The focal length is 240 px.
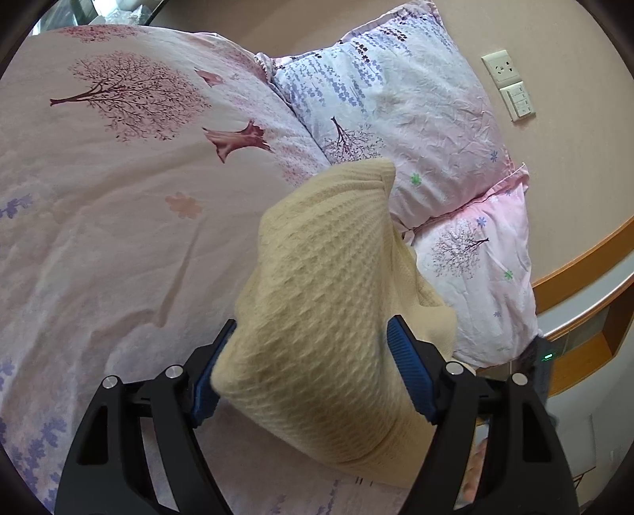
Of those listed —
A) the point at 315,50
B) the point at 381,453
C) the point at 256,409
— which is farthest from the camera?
the point at 315,50

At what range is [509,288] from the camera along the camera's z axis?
41.1cm

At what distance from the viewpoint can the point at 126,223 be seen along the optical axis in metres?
0.09

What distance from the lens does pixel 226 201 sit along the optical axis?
0.16 metres

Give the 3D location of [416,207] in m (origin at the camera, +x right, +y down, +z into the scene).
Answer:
(0.185, -0.095, 0.422)

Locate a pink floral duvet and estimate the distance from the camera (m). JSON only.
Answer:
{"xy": [119, 198], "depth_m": 0.093}

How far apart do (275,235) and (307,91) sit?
35.4 cm

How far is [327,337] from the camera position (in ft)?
0.27

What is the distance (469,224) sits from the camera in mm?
439

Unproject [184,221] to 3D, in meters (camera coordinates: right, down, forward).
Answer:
(-0.076, -0.021, 0.125)

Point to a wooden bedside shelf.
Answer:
[588,321]

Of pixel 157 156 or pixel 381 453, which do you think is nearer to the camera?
pixel 381 453

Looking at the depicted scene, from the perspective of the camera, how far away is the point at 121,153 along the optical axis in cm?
9.8

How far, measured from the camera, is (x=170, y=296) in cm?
10.3

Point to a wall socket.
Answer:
[501, 67]

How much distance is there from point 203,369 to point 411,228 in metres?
0.48

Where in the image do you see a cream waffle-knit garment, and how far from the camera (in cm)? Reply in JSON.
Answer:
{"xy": [321, 301], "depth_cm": 8.7}

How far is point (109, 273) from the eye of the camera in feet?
0.26

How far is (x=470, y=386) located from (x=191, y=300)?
0.13 m

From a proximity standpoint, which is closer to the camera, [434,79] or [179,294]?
[179,294]

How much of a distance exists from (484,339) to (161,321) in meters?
0.66
